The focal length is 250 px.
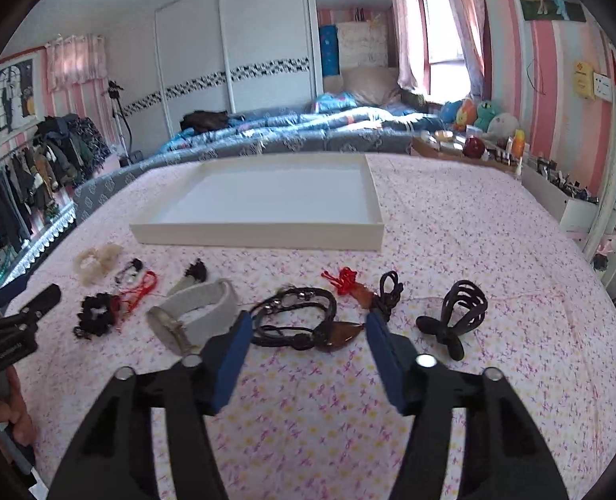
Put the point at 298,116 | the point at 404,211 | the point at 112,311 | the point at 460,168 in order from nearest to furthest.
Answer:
the point at 112,311, the point at 404,211, the point at 460,168, the point at 298,116

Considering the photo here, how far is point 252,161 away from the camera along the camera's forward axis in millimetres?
450

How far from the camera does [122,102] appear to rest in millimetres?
2239

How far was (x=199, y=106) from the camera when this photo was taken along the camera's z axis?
2.43 metres

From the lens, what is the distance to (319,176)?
41.4 cm

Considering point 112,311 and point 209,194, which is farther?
point 209,194

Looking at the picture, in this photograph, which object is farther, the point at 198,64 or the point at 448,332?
the point at 198,64

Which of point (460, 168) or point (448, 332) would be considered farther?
point (460, 168)

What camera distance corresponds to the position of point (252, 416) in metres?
0.13

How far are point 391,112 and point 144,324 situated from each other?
222.6 cm

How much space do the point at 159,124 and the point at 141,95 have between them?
1.824 feet

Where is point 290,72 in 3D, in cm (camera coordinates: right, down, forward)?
(-18.7, -195.9, 217.2)

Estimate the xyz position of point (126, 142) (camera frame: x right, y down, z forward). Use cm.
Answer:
(-247.7, -146.2, 240.0)

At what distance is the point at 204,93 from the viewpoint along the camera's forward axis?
7.645ft

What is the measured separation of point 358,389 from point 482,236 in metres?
0.25

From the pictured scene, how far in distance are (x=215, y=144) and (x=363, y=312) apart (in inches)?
37.96

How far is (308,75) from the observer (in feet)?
7.19

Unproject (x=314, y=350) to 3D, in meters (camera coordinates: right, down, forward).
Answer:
(0.005, 0.073, 0.168)

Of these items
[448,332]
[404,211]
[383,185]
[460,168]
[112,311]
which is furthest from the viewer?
[460,168]

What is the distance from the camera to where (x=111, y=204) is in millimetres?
449

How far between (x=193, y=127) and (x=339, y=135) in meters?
1.95

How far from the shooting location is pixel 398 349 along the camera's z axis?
0.08 m

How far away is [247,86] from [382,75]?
150.3 centimetres
